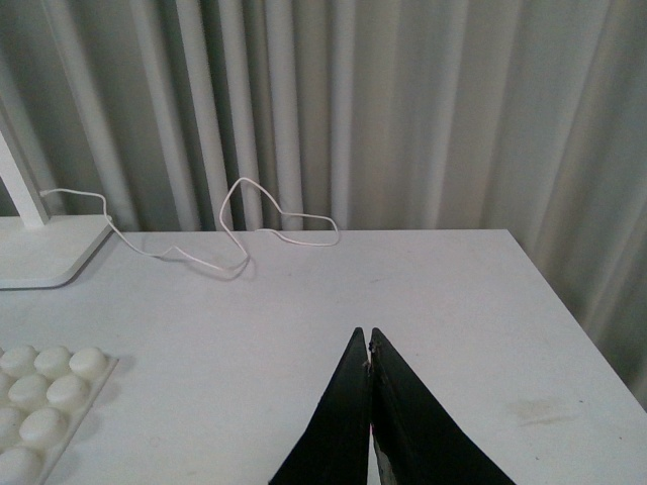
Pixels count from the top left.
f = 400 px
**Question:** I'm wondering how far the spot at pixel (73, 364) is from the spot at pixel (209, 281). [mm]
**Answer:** 173 millimetres

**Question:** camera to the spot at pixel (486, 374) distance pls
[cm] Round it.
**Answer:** 36 centimetres

